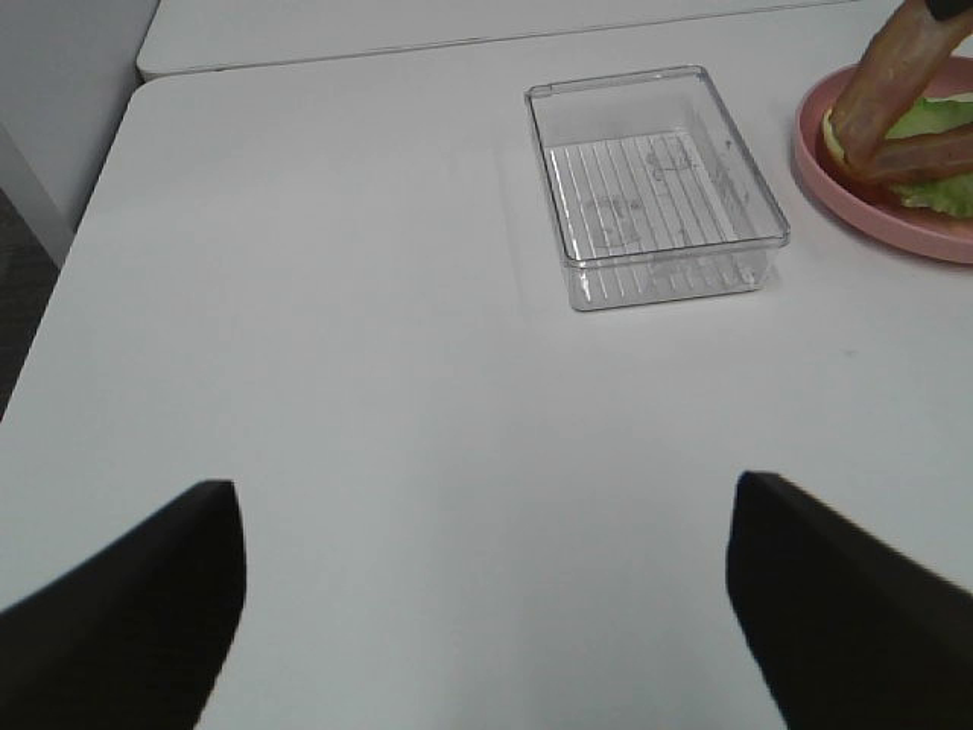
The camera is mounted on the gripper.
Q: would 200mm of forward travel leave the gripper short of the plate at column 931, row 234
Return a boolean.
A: True
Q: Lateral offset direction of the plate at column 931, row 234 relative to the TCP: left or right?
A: That's right.
